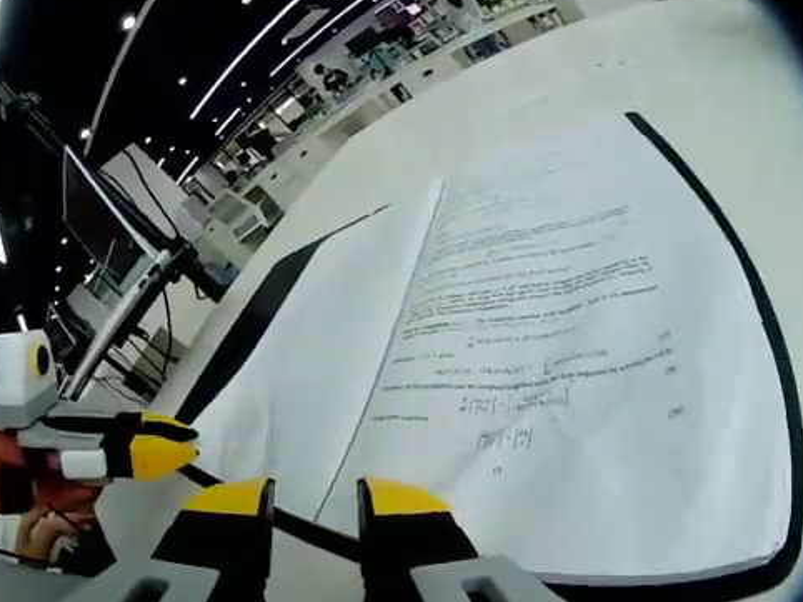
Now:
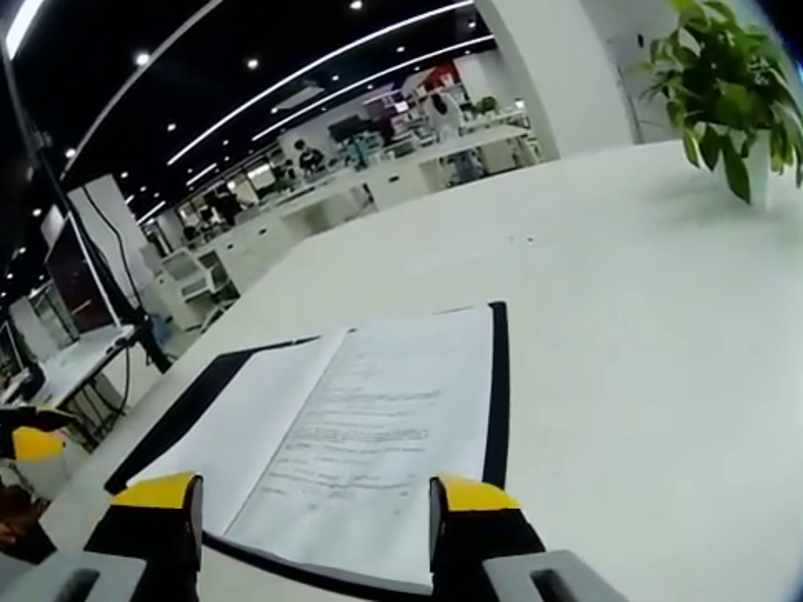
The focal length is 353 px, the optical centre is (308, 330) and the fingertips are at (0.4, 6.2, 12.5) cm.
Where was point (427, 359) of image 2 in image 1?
[579, 174]
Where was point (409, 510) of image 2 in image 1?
[696, 400]
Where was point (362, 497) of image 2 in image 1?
[586, 395]
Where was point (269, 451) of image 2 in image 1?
[376, 351]
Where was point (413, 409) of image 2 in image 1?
[602, 234]
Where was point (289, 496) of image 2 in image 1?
[437, 422]
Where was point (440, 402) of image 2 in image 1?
[636, 219]
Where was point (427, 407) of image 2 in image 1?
[621, 228]
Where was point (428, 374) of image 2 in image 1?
[595, 190]
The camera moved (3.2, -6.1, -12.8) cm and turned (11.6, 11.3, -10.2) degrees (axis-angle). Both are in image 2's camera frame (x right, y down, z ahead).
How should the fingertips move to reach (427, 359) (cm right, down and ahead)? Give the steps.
Same point in image 1: (579, 174)
Lens distortion: too large to triangulate
Depth by eye ≈ 32.9 cm
Right of the camera ≈ 11.5 cm
Down from the camera ≈ 2.8 cm
Offset = (right, down, depth) - fingertips = (11.5, 2.8, 32.9) - (0.4, 6.2, 12.5) = (11.1, -3.4, 20.4) cm
Would the fingertips close on that exact spot? no
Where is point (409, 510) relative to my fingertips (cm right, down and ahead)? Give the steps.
Same point in image 1: (696, 400)
Lens distortion: too large to triangulate
Depth by eye ≈ 19.8 cm
Right of the camera ≈ 6.4 cm
Down from the camera ≈ 11.5 cm
Offset = (right, down, depth) - fingertips = (6.4, 11.5, 19.8) - (0.4, 6.2, 12.5) = (6.0, 5.3, 7.3) cm
Would the fingertips close on that exact spot? no
